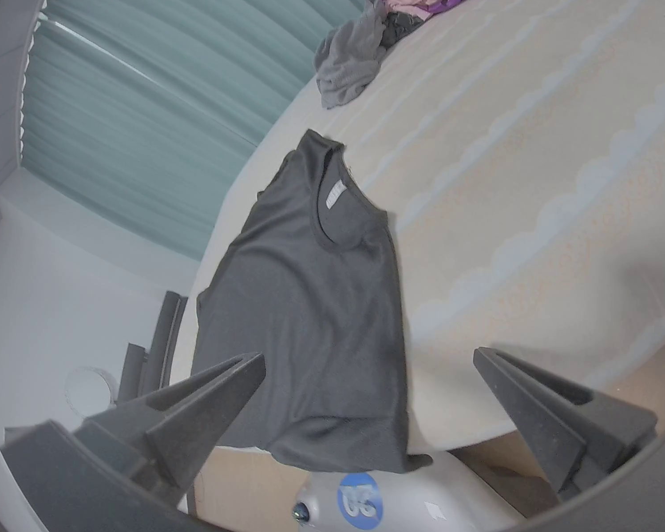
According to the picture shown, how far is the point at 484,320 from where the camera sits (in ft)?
0.32

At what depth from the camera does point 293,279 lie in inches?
10.15

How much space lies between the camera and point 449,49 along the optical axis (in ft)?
0.60

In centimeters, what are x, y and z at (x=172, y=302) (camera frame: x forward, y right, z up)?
(214.1, -163.7, -39.6)

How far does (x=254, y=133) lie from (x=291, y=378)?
1775 millimetres

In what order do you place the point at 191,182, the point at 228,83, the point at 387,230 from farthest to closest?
the point at 191,182 > the point at 228,83 > the point at 387,230

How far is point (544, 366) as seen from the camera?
0.07m

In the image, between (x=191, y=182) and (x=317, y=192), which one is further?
(x=191, y=182)

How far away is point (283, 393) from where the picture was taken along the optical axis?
20.1 centimetres

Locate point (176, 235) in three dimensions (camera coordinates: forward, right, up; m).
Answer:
(2.239, -1.687, 0.290)

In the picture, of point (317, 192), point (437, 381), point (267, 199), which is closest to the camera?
point (437, 381)

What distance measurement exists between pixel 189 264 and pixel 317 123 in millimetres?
2663

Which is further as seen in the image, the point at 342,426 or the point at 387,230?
the point at 387,230

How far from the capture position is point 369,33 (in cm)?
28.0

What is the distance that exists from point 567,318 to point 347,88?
1.370ft

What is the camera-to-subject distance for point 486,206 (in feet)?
0.36

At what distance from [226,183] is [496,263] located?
83.42 inches

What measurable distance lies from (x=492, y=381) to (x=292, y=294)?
206 mm

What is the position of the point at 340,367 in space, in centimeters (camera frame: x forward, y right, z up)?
(15.8, 0.5, -7.2)

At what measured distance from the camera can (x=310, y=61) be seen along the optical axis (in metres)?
1.15

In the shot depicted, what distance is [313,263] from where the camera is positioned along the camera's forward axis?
238mm

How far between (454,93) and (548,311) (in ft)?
0.65

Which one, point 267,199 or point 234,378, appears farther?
point 267,199
